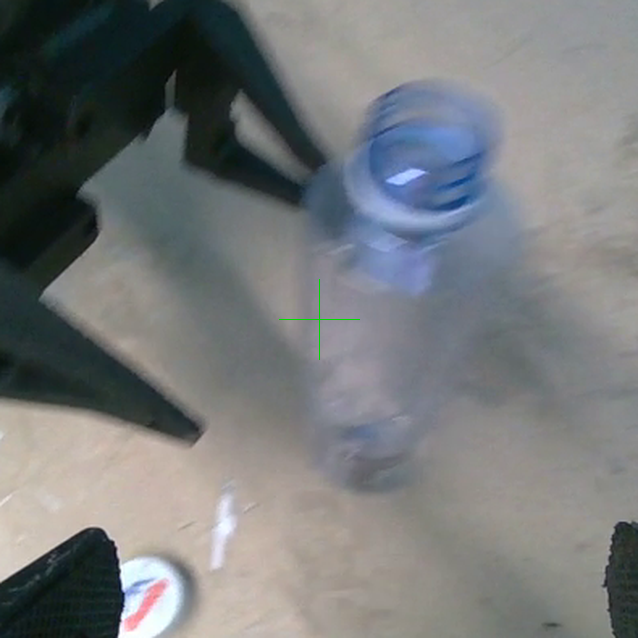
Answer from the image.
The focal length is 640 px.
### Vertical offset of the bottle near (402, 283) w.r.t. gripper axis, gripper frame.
Up: 1.5 cm

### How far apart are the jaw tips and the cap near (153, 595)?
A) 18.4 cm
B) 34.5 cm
A)

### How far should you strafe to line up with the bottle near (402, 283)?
Right: 0.9 cm

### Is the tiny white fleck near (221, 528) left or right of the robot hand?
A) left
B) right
A)

